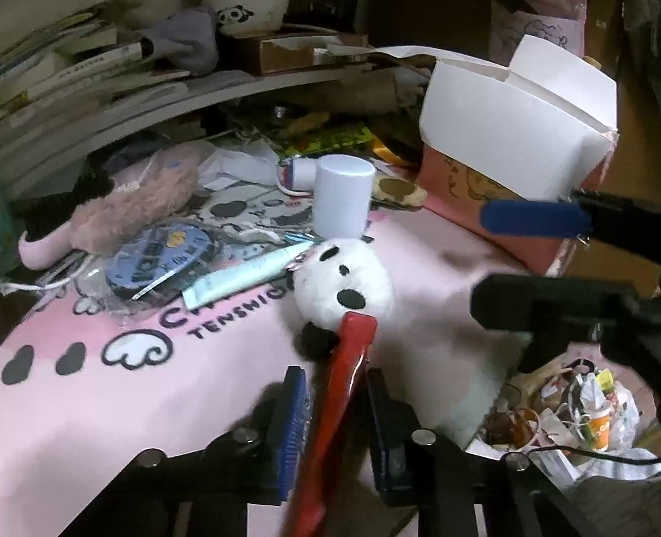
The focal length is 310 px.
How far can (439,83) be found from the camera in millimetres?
199

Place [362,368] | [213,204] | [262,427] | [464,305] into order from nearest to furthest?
[262,427], [362,368], [464,305], [213,204]

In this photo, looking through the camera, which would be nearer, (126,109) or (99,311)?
(99,311)

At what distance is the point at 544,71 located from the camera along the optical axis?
238mm

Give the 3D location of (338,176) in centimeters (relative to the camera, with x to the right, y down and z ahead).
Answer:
(0.5, -5.7, 18.9)

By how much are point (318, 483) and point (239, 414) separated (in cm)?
4.5

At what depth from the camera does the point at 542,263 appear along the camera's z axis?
0.217m

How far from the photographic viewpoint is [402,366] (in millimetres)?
143

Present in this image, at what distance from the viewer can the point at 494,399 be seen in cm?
13.2

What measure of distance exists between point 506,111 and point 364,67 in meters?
0.278

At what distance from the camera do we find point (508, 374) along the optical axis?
0.476ft

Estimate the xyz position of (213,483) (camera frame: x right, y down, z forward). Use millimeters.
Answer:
(-28, 50, 58)

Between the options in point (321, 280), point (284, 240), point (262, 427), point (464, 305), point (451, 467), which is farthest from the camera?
point (284, 240)

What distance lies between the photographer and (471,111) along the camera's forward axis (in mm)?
181

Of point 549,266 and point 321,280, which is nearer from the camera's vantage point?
point 321,280

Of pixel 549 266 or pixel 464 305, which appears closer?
pixel 464 305

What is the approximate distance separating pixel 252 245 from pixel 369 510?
0.555 feet

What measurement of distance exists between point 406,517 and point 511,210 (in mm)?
143

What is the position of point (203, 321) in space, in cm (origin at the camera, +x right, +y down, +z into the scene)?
(-6.5, 2.6, 15.0)

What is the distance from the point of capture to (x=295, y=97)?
0.392 metres

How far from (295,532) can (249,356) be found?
0.081 m

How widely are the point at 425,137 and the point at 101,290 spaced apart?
0.243m

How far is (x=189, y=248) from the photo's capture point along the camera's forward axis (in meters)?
0.165
